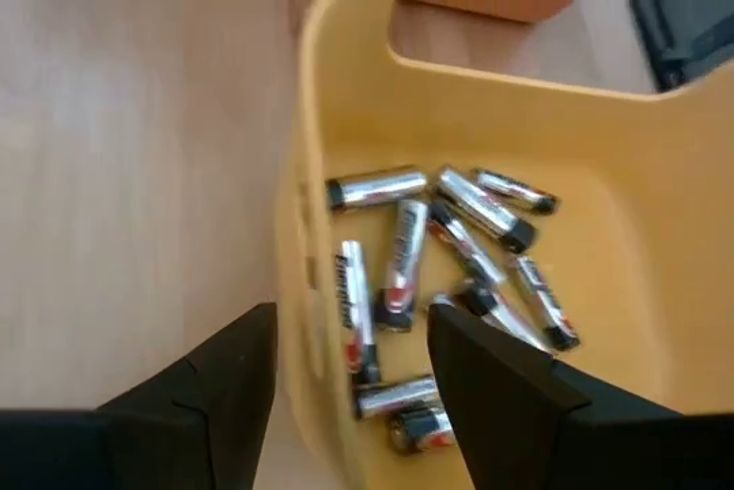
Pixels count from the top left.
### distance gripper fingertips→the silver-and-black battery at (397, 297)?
roughly 6.3 cm

